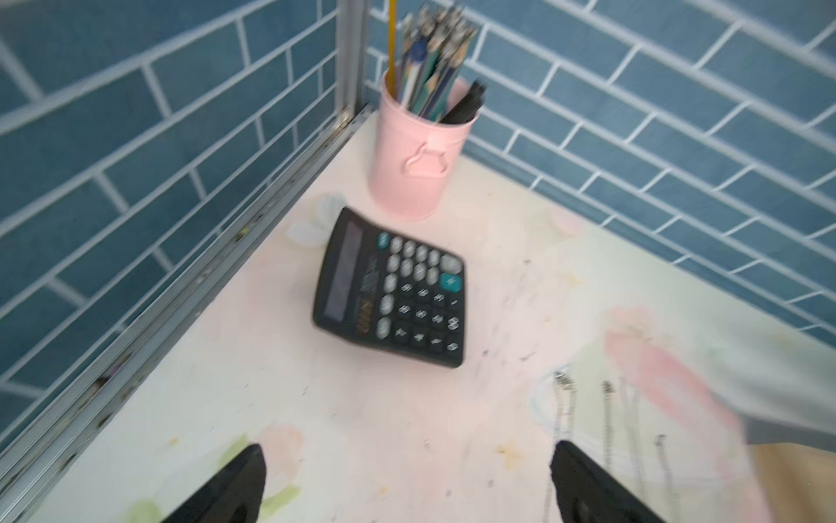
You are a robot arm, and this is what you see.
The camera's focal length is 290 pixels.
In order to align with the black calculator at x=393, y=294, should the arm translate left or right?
left
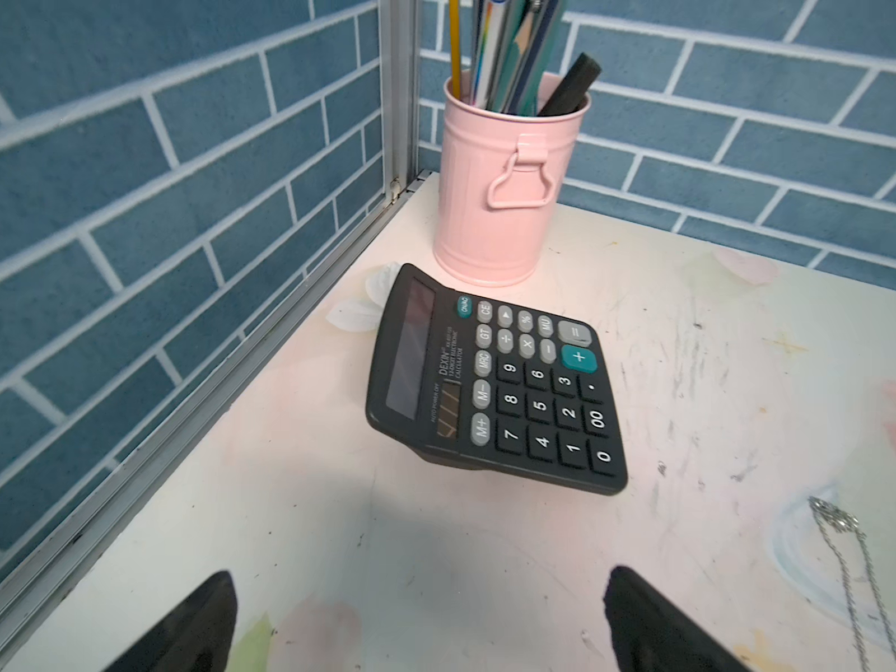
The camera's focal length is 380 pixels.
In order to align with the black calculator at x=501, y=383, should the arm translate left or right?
right
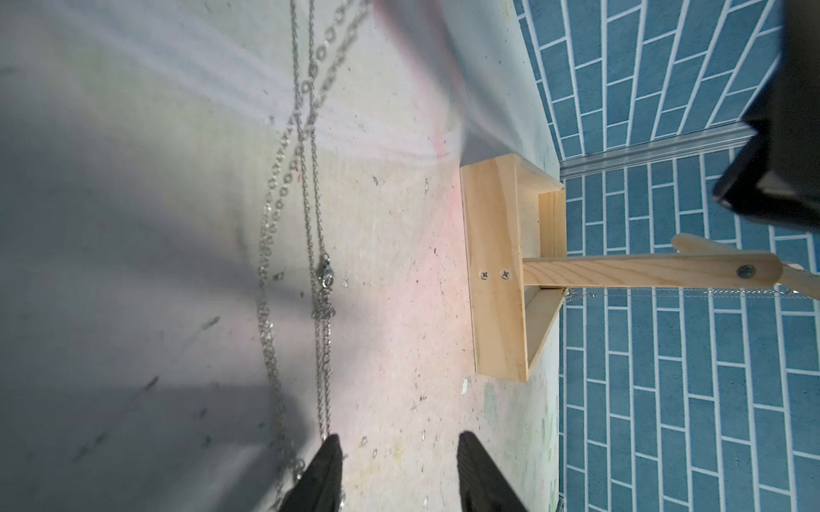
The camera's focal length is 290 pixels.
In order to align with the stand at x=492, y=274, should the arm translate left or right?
right
